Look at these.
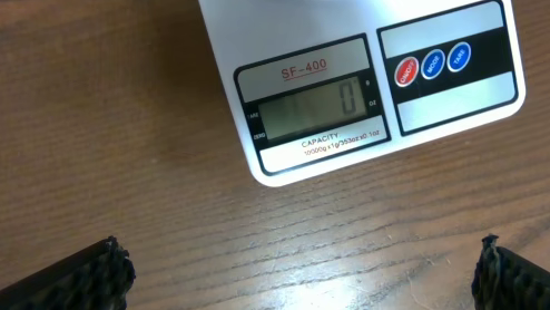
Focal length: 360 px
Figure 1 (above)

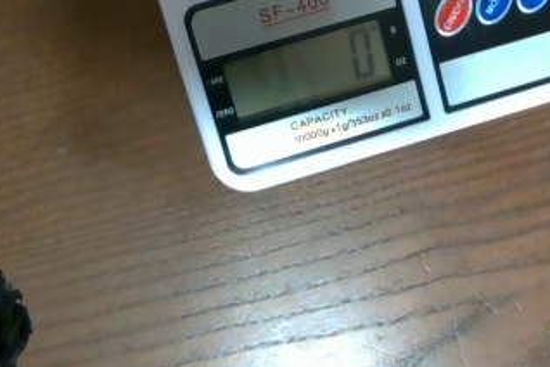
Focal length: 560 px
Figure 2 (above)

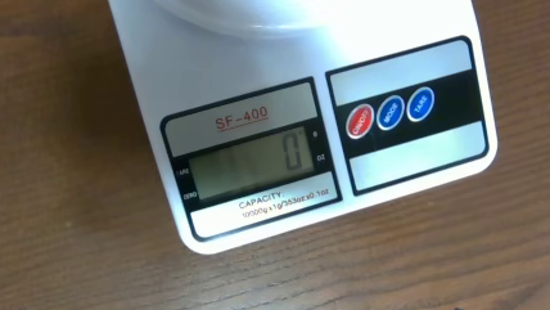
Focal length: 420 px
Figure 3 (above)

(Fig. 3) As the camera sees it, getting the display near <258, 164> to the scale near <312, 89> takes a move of 23 millimetres to the right, 32 millimetres up and 1 millimetre back.
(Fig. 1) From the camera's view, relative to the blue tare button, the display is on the left.
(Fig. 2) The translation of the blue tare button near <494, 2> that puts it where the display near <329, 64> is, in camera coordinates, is 54 millimetres to the left, 21 millimetres down and 3 millimetres back.
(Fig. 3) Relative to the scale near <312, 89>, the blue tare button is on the right in the image.
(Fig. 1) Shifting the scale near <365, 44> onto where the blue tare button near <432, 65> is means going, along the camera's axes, 35 millimetres to the right, 9 millimetres down and 5 millimetres forward.
